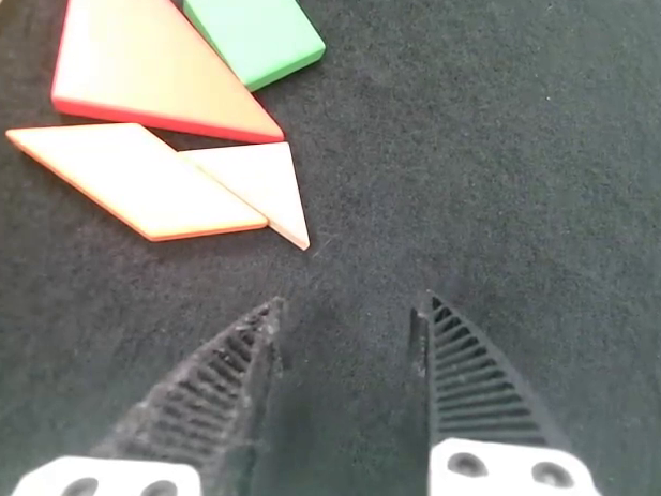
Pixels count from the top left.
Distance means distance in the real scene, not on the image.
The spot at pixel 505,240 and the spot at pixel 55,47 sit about 15.8cm from each other.
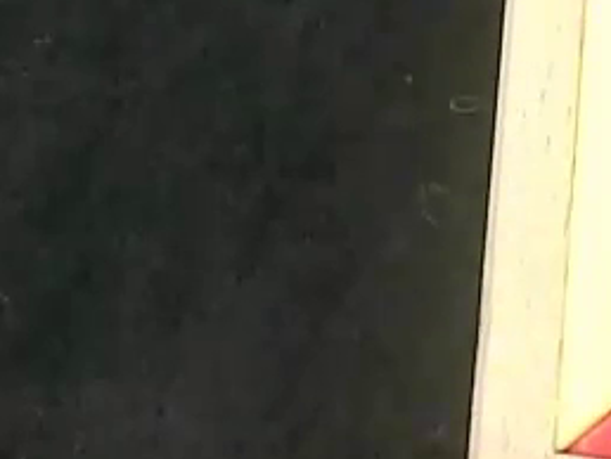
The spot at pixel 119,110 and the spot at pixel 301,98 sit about 2.4cm from each other.
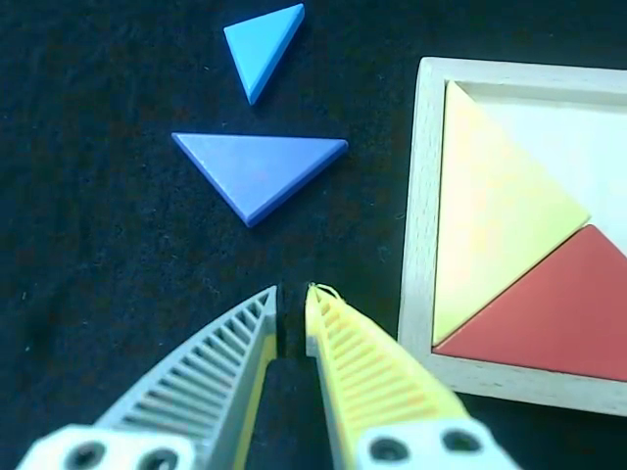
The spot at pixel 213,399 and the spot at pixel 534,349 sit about 10.3cm from each other.
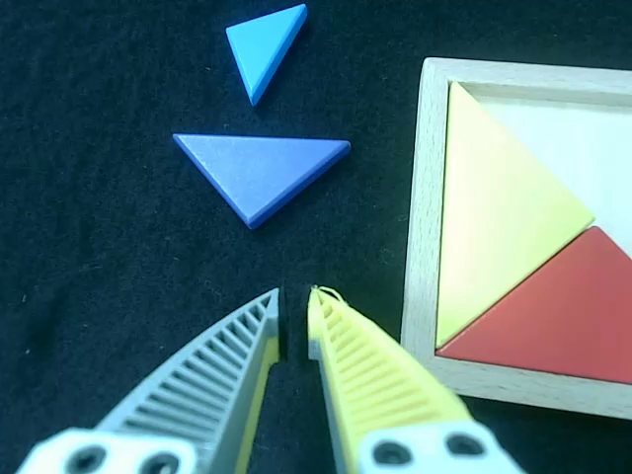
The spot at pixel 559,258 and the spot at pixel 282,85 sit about 11.7cm from each other.
